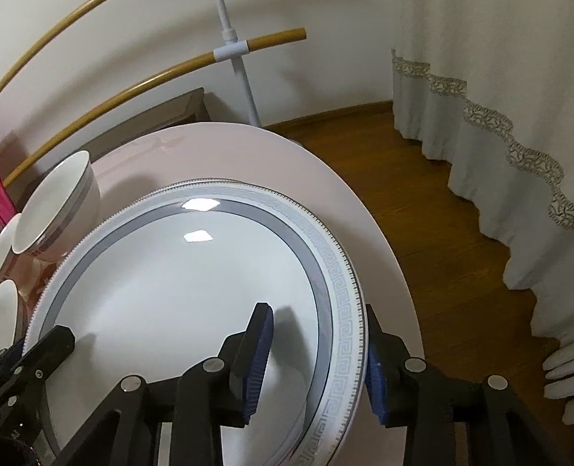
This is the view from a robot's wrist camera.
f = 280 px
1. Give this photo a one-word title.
Plate
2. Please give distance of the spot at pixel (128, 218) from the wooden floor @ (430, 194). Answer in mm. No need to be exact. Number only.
1056
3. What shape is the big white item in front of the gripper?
Round
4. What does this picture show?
A black gripper is at a large white plate with a grey band near its rim, on a pale table with white cups beside it and a curtain and wooden floor behind.
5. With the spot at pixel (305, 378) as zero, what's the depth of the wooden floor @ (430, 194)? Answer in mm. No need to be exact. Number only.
881
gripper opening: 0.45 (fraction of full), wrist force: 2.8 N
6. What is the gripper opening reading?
0.45 of full
